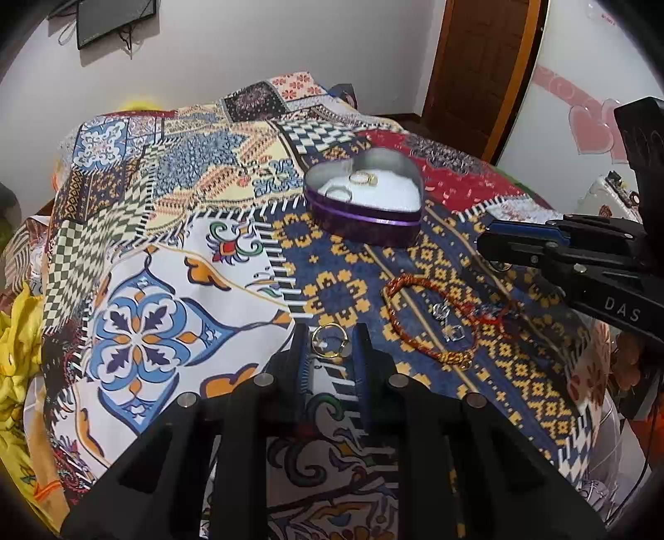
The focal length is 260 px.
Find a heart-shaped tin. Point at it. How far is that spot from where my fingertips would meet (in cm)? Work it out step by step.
Where the fingertips would meet: at (332, 334), depth ≈ 13.1 cm
Heart-shaped tin: at (365, 208), depth ≈ 16.8 cm
Ahead = object depth - fingertip depth = 16.8 - 13.1 = 3.7 cm
Right of the fingertips ≈ 2.2 cm
Down from the fingertips ≈ -7.5 cm
Straight-line distance = sqrt(ahead^2 + right^2 + down^2) = sqrt(3.7^2 + 2.2^2 + (-7.5)^2) = 8.6 cm
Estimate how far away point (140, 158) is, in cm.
33.1
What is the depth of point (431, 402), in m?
0.067
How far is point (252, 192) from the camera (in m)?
0.227
